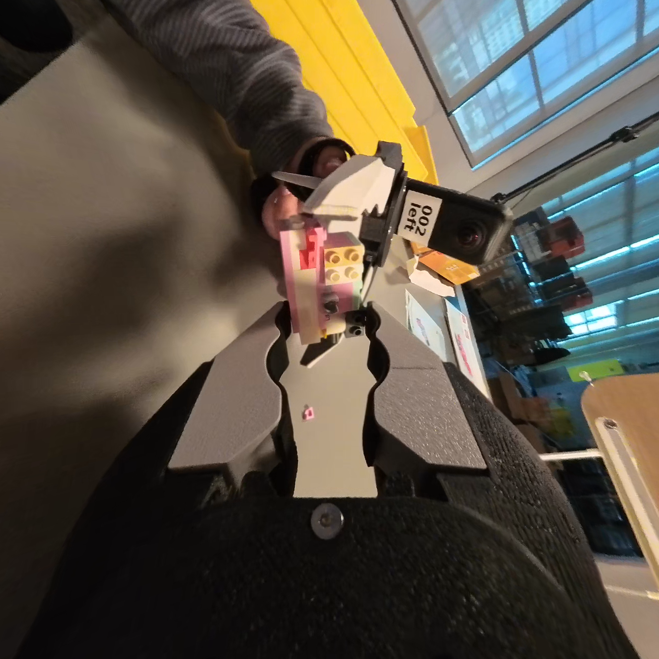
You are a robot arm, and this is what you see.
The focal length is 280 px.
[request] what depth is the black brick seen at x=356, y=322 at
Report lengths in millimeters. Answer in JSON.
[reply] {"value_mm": 133}
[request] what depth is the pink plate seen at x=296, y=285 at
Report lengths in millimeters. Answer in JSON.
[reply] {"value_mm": 116}
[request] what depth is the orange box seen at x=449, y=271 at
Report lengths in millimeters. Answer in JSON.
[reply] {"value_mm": 613}
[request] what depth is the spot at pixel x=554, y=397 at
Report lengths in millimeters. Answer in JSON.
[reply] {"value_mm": 4610}
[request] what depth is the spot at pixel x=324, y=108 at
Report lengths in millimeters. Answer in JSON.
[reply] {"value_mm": 226}
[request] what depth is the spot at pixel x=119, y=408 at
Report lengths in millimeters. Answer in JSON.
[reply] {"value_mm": 125}
